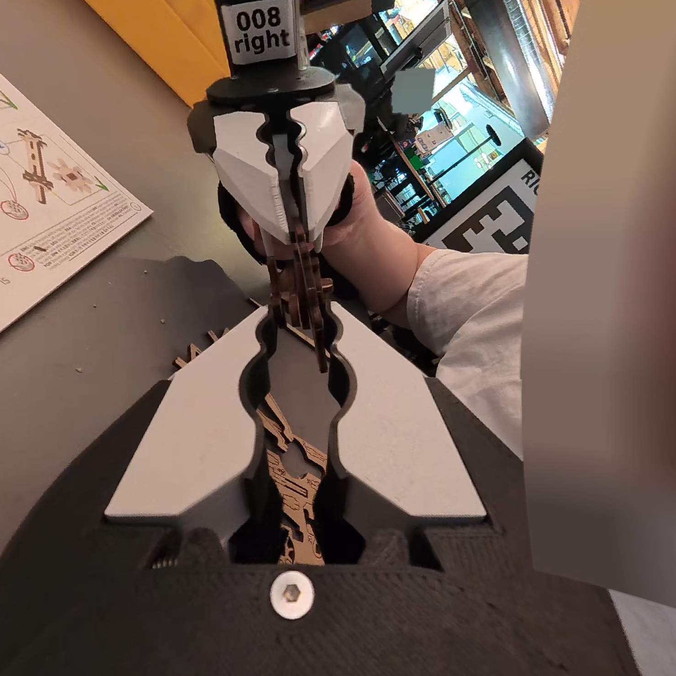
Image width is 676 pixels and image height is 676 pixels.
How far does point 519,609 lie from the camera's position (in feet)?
0.179

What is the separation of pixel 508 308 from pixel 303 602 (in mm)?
363

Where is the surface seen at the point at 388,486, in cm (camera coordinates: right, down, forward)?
(0.9, 2.8, 6.9)

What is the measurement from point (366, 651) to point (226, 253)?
0.856 feet

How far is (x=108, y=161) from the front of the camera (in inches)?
8.35

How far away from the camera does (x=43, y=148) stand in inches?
6.87

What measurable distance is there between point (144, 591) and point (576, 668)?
0.187 feet

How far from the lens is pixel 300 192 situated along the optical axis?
13.4 cm

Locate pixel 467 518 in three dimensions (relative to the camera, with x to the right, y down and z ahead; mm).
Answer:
(22, 31, 66)

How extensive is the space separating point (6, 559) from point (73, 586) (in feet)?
0.046

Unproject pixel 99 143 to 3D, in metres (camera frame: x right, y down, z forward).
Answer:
(-0.149, -0.120, 0.214)

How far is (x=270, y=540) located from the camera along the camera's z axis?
0.169 metres

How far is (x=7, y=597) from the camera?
0.049 metres

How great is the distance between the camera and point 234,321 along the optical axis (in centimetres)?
23.5

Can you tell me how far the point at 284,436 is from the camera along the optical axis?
21.1 centimetres

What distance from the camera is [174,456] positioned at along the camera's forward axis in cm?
7.1

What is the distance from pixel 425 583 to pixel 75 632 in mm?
46
